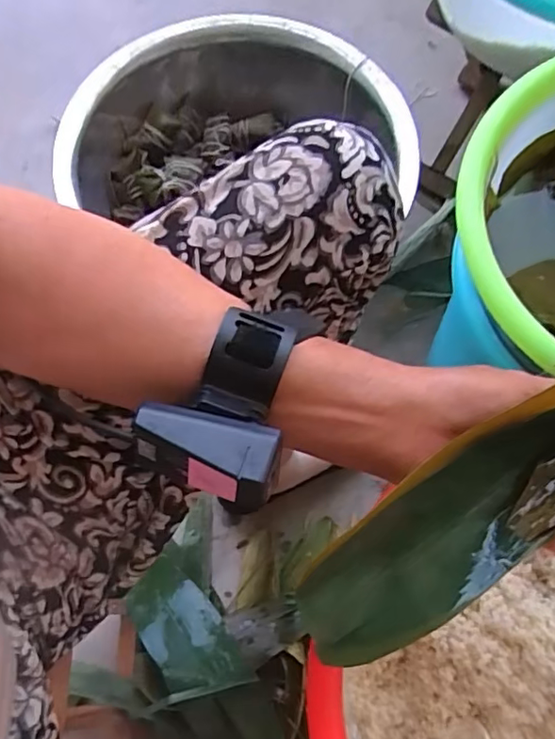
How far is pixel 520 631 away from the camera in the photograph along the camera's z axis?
375 millimetres

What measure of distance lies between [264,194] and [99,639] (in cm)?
56.6

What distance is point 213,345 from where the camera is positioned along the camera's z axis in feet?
0.88

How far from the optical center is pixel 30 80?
51.55 inches

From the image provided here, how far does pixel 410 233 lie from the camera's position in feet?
3.01

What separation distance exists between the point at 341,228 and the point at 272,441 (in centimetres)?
13.7

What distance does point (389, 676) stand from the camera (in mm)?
392

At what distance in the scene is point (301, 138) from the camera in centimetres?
34.1

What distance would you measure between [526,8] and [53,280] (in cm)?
61.8

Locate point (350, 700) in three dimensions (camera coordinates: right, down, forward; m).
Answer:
(0.052, 0.236, 0.371)

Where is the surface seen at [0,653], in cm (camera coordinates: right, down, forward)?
(-14.3, 14.6, 26.5)

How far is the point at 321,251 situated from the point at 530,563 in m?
0.28

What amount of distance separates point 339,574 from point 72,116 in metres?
0.81

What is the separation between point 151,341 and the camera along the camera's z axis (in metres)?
0.27

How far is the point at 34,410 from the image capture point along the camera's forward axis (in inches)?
12.61

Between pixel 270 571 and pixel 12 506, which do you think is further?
pixel 270 571

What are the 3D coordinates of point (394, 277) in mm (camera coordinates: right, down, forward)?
(171, -128, 888)

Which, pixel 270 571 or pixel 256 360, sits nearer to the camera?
pixel 256 360

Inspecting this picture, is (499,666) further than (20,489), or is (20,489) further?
(499,666)

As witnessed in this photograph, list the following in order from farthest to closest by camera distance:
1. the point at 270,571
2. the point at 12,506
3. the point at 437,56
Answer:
the point at 437,56, the point at 270,571, the point at 12,506

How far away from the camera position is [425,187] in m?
0.96

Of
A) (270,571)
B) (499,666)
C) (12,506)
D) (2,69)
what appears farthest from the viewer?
(2,69)

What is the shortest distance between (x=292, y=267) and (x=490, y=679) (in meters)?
0.31
